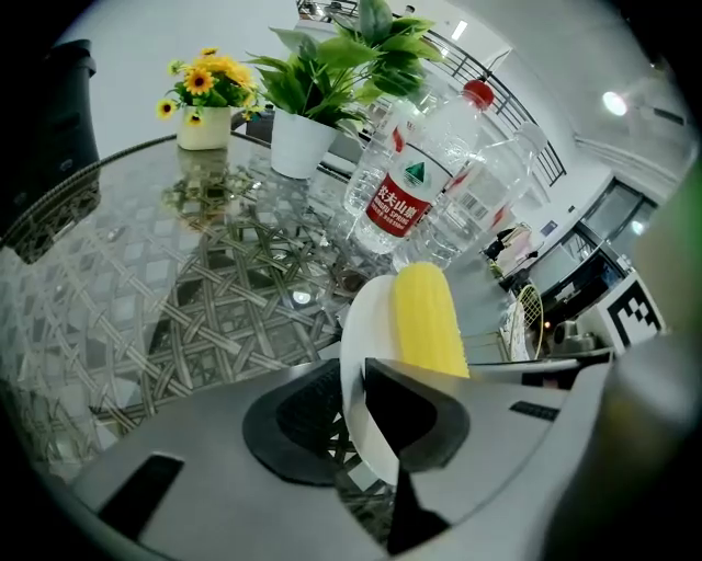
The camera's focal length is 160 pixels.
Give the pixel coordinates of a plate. (360, 329)
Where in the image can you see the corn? (428, 323)
